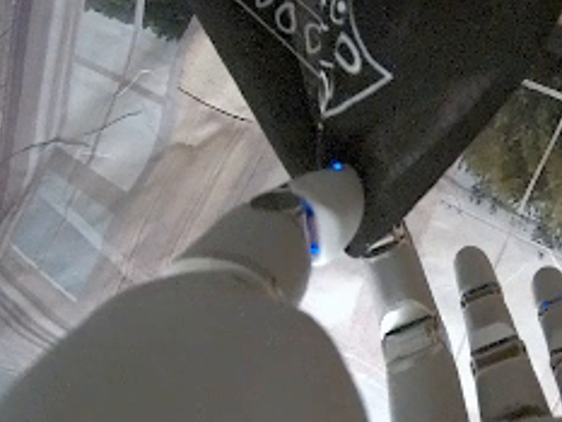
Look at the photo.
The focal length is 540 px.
How far back from the lens is the spot at pixel (66, 184)? [inches] Number only. Answer: 32.8
Work out how far the spot at pixel (18, 20) is from the camera's viewpoint. [inches] Number only. Answer: 34.8
Checking: how far is the spot at pixel (116, 75) from the spot at pixel (32, 170)? [inches] Number only. Answer: 7.4
Tell me which of the spot at pixel (143, 27) and the spot at pixel (360, 300) is more distant from the lens. Answer: spot at pixel (143, 27)
